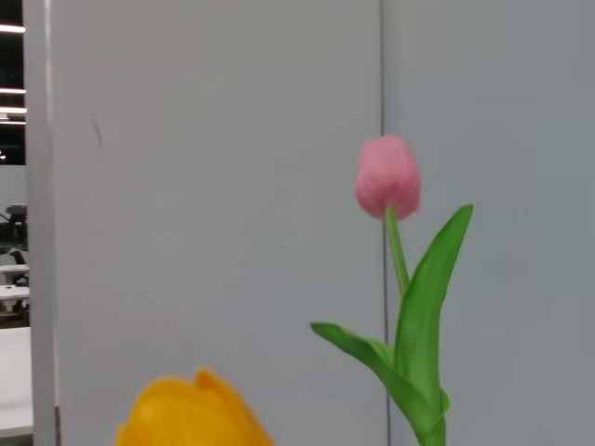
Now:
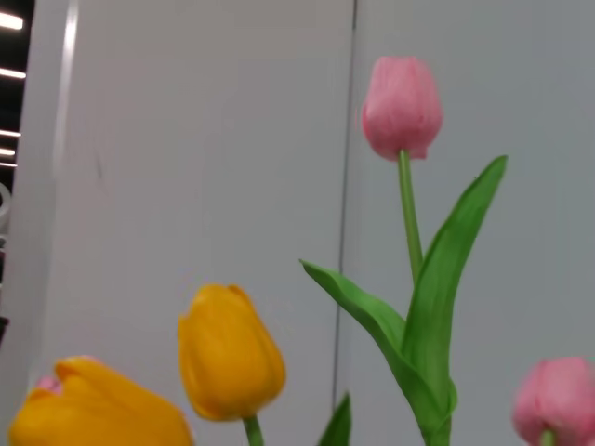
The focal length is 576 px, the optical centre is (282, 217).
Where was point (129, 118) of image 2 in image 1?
[125, 68]
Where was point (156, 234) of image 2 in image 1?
[172, 201]
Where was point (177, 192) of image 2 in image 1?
[190, 151]
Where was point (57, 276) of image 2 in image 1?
[65, 259]
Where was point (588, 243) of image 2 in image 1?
out of view
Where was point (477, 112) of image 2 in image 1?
[546, 18]
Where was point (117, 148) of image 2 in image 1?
[115, 105]
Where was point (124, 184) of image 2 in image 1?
[128, 147]
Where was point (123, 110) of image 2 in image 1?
[117, 59]
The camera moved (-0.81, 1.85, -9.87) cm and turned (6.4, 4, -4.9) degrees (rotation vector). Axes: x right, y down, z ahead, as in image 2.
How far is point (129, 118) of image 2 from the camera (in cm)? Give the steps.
Same point in image 1: (125, 68)
Lens distortion: small
With the camera's turn undone = (125, 68) rotated by (-6.4, -4, 4.9) degrees = (96, 118)
Disparity in x = 96 − 129 = -33 px
Pixels from centre = 96 − 282 = -186 px
Depth = (focal length × move right − pixels from centre × move ahead) / disparity = (576 × (-0.81) − (-186) × (-9.87)) / (-33) = (-466.56 − 1835.82) / (-33) = -2302.38 / (-33) = 69.8 cm
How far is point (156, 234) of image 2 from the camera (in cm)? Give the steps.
Same point in image 1: (172, 201)
Lens distortion: small
With the camera's turn undone = (172, 201) rotated by (-6.4, -4, 4.9) degrees = (128, 254)
Disparity in x = 128 − 156 = -28 px
Pixels from centre = 128 − 282 = -154 px
Depth = (focal length × move right − pixels from centre × move ahead) / disparity = (576 × (-0.81) − (-154) × (-9.87)) / (-28) = (-466.56 − 1519.98) / (-28) = -1986.54 / (-28) = 70.9 cm
